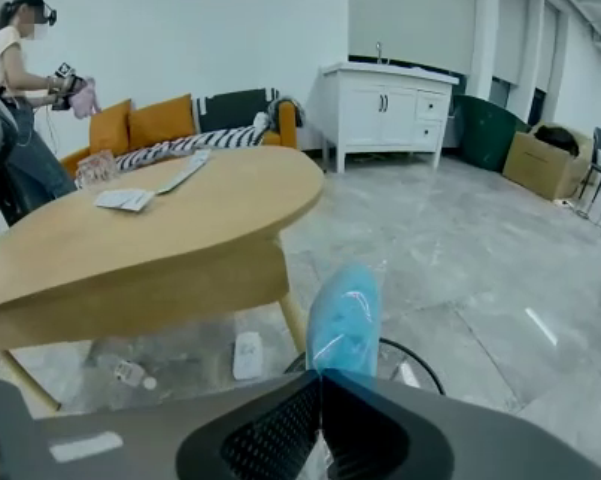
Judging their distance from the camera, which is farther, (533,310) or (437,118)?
(437,118)

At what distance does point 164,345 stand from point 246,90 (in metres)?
1.914

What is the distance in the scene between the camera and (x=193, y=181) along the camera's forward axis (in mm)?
407

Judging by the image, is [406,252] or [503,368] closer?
[503,368]

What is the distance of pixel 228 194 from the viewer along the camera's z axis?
1.096 ft

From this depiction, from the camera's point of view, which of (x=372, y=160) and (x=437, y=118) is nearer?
(x=437, y=118)

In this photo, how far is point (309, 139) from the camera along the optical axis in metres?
2.042

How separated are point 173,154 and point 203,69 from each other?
89.1 cm

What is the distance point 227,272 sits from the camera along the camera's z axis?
264 mm

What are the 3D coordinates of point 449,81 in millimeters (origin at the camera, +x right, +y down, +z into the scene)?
(1140, -1306, 1404)

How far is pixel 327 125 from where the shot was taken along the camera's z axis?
1.819 meters

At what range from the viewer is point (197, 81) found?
63.59 inches

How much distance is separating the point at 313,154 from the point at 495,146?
1.794 metres

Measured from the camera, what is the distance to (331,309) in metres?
0.124

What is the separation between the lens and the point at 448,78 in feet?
4.580

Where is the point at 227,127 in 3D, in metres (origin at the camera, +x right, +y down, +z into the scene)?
(-0.599, -0.915, 1.747)

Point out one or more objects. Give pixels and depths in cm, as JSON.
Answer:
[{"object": "blue bag", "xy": [343, 310], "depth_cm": 12.1}]

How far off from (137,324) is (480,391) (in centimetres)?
76.3
